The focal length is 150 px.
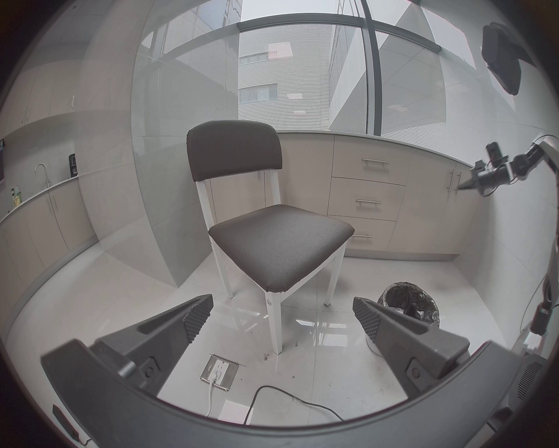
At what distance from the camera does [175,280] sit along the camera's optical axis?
720 millimetres

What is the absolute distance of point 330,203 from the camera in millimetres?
838

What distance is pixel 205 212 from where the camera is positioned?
49.6cm

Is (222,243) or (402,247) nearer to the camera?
(222,243)

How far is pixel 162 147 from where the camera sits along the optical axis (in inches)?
21.61

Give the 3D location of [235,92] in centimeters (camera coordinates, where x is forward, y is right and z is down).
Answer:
(103.6, -38.9, -116.2)

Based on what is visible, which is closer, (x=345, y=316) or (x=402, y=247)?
(x=345, y=316)

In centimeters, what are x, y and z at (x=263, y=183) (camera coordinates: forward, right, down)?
(86.6, -9.6, -23.8)

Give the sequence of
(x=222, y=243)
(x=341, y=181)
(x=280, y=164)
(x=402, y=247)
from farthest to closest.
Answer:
(x=402, y=247), (x=341, y=181), (x=280, y=164), (x=222, y=243)

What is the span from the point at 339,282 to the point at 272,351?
1.746 feet

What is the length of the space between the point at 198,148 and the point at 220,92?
2.914ft

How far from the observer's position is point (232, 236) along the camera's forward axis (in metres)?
0.43

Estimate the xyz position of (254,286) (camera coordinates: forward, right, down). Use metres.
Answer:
(0.813, -0.144, 0.351)

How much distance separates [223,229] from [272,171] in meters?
0.36

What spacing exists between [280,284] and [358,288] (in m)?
0.71

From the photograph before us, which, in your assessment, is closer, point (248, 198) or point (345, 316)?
point (345, 316)

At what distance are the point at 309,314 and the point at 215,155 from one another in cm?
76.7

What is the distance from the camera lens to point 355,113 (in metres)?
1.00

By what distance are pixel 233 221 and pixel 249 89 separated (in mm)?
1344

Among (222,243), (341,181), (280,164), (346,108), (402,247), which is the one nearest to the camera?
(222,243)

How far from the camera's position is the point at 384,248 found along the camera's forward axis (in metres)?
0.88

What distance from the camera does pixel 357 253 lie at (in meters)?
1.00

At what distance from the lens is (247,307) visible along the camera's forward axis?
26.81 inches
